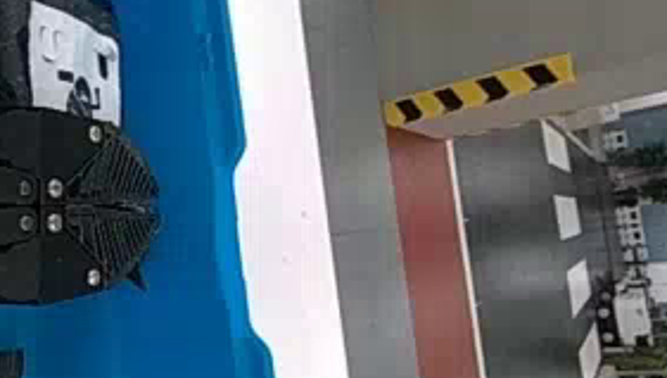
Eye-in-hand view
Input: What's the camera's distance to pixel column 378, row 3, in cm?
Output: Roughly 243 cm
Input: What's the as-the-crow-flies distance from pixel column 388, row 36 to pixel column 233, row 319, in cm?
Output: Roughly 232 cm
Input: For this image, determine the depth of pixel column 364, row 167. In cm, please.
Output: Roughly 215 cm
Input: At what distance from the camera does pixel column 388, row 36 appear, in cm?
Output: Roughly 239 cm
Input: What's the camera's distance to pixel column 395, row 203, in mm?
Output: Roughly 2418 mm
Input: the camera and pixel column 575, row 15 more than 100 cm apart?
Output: Yes
